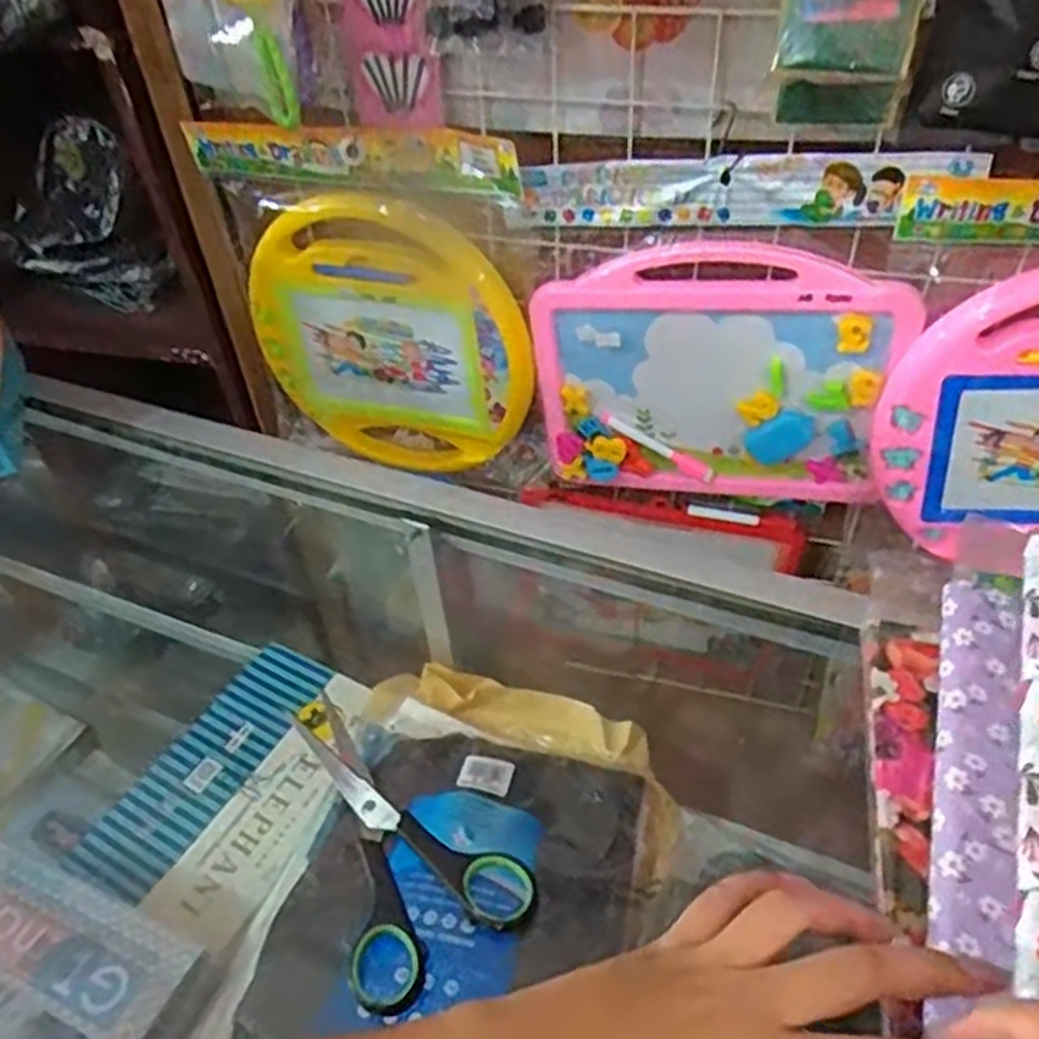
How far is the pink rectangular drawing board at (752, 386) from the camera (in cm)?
74.8
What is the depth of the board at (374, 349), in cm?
82.2
